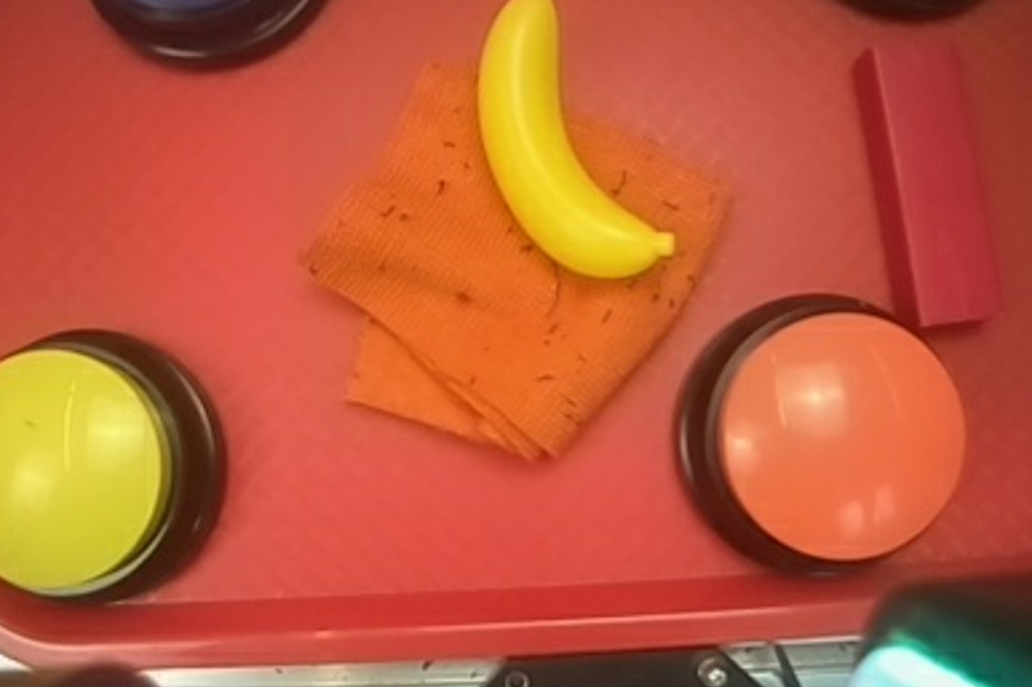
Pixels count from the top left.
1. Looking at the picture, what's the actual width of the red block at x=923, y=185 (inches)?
about 1.3in
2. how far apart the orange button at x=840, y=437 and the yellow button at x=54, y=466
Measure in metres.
about 0.222m
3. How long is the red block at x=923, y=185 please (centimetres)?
about 8.9cm
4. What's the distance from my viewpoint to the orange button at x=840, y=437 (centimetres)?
about 24.4cm
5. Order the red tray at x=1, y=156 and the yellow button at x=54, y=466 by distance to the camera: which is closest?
the yellow button
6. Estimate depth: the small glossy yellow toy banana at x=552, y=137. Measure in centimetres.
about 25.6cm
